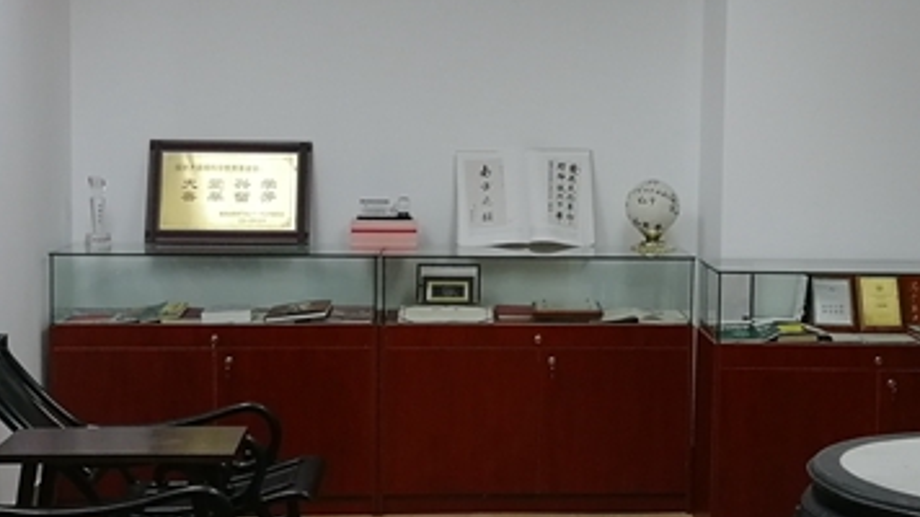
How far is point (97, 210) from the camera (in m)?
5.625
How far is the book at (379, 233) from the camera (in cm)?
578.3
